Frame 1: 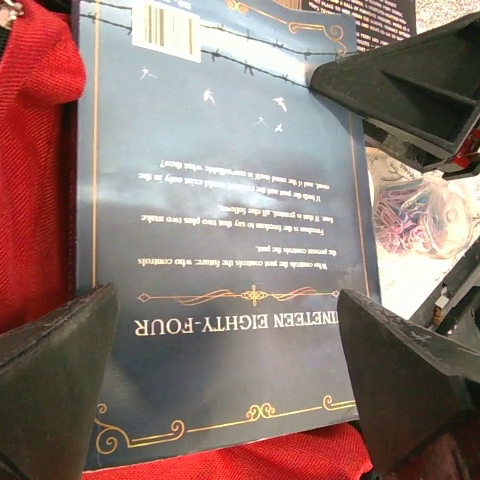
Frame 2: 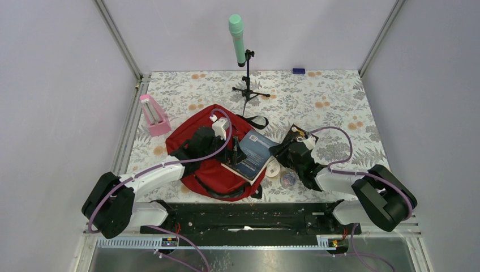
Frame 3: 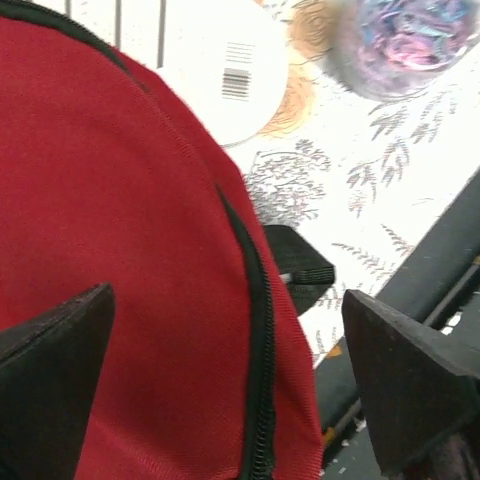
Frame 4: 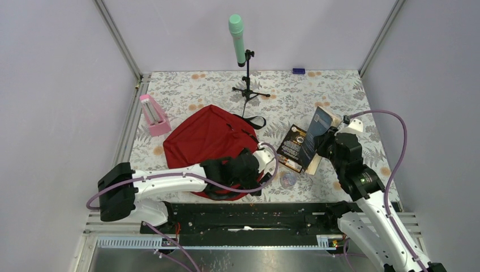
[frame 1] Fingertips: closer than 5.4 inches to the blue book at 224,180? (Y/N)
Y
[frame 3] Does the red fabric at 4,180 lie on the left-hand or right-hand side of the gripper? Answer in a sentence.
I'm going with left.
